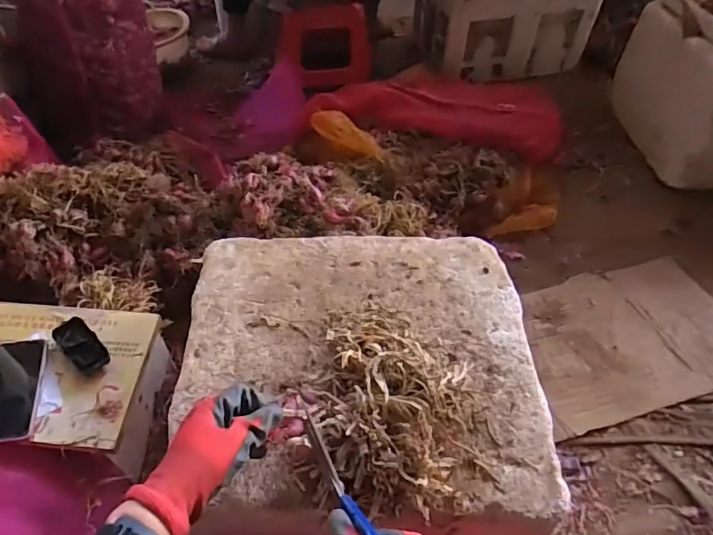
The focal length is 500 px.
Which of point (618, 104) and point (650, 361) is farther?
point (618, 104)

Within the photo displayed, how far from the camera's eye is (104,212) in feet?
3.213

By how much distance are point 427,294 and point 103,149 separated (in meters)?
0.903

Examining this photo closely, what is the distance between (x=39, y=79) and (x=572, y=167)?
57.54 inches

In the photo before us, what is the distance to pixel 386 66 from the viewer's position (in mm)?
1826

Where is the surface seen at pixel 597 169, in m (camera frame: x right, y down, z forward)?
(0.631, -0.260, 1.410)

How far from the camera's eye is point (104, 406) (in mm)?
691

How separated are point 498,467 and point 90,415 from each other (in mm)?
553

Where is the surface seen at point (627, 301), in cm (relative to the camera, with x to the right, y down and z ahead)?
(56.3, 7.4, 111.8)

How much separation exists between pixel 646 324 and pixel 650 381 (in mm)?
136

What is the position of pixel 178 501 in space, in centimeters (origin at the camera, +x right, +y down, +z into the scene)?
(-13.0, 17.1, 34.6)

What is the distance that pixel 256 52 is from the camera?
179.0cm

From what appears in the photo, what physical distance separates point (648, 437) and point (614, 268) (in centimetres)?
37.2

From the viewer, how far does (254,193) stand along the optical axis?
0.914m

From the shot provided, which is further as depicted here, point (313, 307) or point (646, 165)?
point (646, 165)

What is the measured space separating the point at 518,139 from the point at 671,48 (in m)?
0.441

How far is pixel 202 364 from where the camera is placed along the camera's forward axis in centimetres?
60.7

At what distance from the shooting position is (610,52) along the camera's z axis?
177.6 cm

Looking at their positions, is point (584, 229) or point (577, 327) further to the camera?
point (584, 229)

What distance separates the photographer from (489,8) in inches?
59.79

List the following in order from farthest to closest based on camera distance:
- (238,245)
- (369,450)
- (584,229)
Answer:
1. (584,229)
2. (238,245)
3. (369,450)

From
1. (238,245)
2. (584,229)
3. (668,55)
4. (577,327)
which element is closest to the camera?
(238,245)

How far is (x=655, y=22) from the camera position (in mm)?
1407
